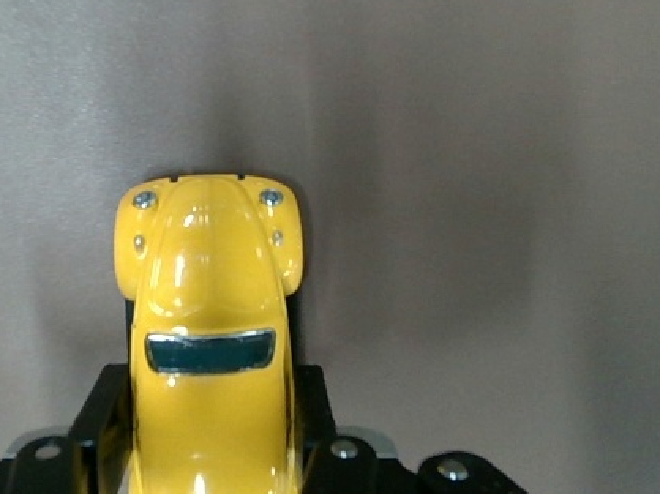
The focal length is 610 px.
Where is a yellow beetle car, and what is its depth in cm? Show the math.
Pixel: (207, 245)
Edge pixels: (130, 356), (291, 356)
Size in the image = 291 - 130 = 161 px
Actual size: about 3.8 cm
Depth = focal length * actual size / size in the image = 610 * 3.8 / 161 = 14.4 cm
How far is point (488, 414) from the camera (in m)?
0.184
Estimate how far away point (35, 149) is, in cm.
17.0
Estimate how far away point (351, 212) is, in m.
0.176
